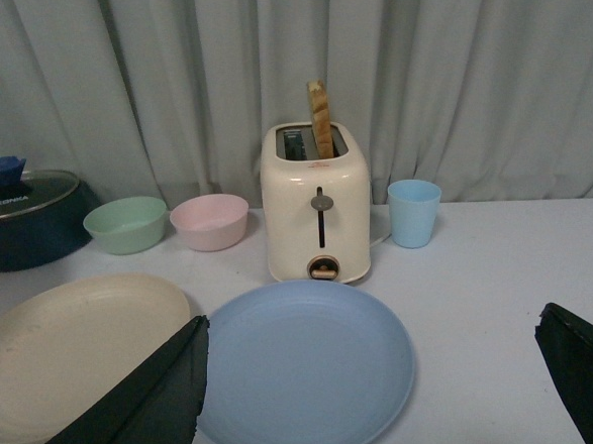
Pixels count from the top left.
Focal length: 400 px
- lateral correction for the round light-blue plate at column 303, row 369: Left by 2.9 cm
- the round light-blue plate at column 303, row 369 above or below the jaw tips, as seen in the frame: Below
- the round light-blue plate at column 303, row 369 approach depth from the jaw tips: 20.4 cm
